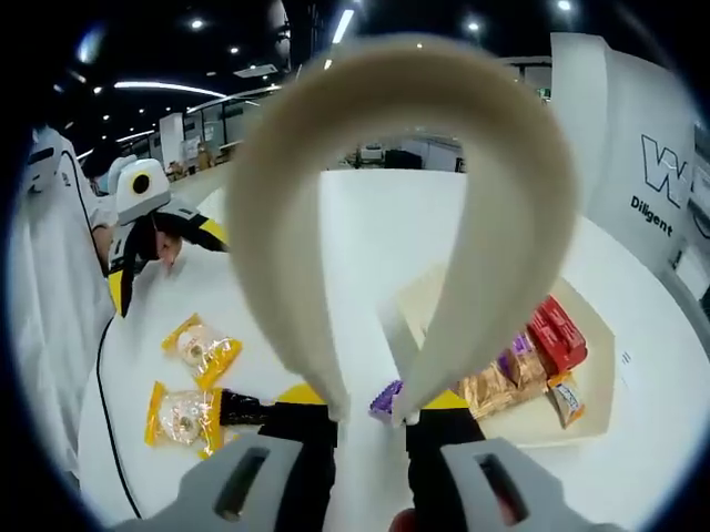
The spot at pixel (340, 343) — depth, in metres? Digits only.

0.171

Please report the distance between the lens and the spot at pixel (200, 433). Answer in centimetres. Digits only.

8.9

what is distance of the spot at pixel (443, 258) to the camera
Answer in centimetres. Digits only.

27.1

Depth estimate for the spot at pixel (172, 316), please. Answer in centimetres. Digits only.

17.5

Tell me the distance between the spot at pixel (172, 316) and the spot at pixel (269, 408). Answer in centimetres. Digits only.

15.3

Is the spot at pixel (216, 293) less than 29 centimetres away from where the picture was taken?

Yes

